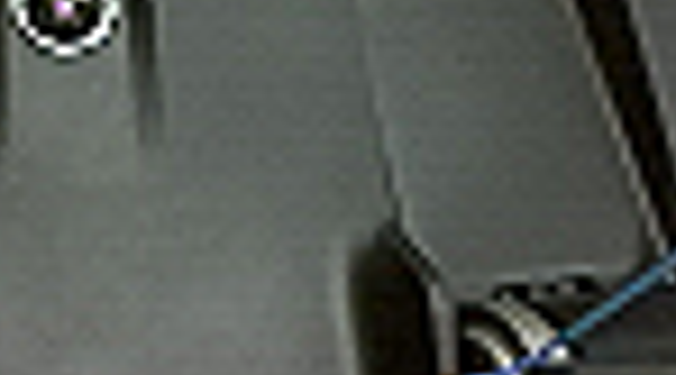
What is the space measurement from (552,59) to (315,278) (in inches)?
9.70

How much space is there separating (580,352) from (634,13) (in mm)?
282

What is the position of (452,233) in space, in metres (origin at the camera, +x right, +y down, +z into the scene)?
(0.067, 0.027, 0.498)

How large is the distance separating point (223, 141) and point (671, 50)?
12.11 inches

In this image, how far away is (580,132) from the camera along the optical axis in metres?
0.555

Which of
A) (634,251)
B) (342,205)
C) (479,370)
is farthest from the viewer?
(634,251)

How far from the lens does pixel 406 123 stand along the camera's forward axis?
0.519m

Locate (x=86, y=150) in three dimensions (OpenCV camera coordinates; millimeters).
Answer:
(-133, -19, 429)

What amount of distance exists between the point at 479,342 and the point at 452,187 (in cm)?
14.1

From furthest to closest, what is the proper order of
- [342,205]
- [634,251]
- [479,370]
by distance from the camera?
[634,251] > [342,205] > [479,370]

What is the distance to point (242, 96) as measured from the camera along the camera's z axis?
461 millimetres

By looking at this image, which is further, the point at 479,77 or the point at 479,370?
the point at 479,77

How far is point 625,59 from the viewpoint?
0.561m

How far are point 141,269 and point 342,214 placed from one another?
0.111 meters

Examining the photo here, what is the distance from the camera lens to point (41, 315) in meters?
0.402

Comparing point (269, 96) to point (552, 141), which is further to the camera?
point (552, 141)

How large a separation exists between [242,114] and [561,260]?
21.4 cm

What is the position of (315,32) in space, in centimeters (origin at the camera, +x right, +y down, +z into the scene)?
(-1.4, -9.1, 48.3)

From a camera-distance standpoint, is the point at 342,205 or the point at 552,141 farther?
the point at 552,141

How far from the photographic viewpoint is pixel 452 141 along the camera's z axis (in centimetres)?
52.3

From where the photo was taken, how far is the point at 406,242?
1.483ft

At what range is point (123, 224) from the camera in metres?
0.424

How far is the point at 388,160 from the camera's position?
0.505m
